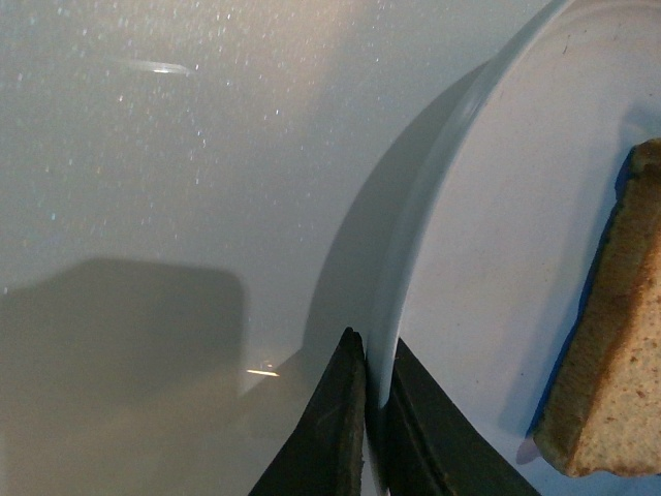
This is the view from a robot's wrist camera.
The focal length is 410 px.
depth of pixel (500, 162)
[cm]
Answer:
10.9
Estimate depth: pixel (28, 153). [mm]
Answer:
79
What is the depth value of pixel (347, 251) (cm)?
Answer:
10.8
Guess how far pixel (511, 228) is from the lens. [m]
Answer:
0.116
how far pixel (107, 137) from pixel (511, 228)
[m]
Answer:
0.104
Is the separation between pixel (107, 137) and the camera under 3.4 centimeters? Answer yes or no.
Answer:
no
